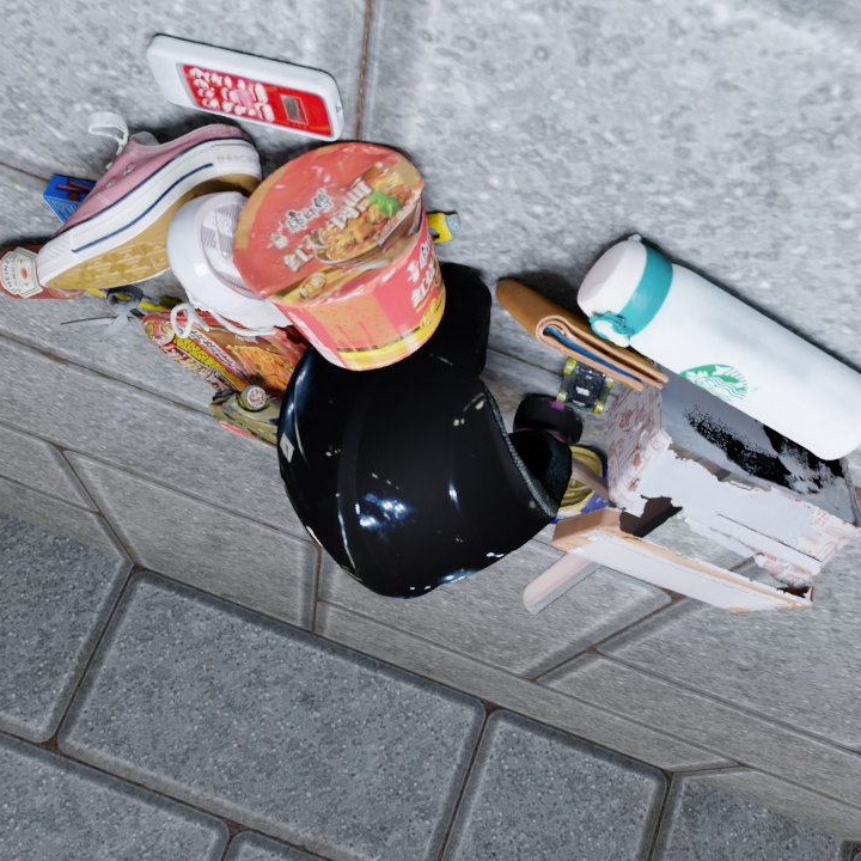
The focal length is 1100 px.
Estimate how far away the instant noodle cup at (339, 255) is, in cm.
77.4
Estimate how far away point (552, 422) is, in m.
1.012
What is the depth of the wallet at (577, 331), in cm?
80.9
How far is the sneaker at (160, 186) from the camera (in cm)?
85.2
